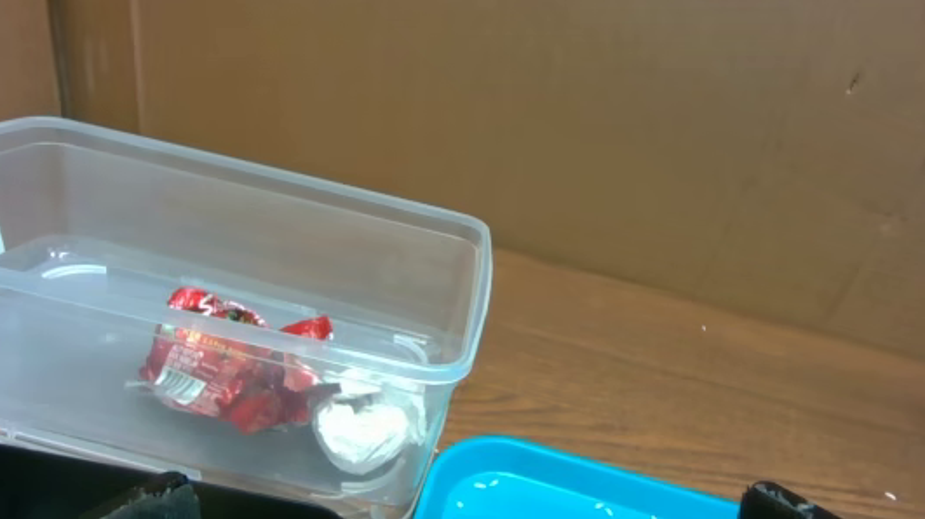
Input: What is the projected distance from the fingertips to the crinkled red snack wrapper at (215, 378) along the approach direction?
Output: 0.133 m
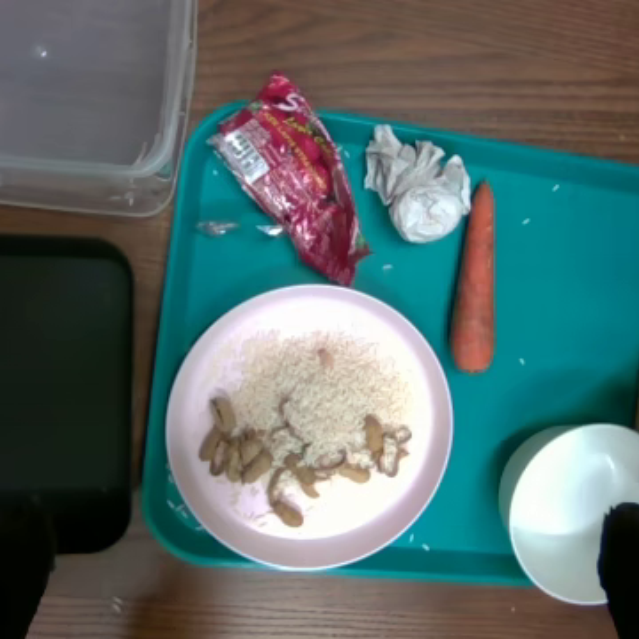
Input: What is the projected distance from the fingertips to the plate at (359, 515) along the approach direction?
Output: 0.222 m
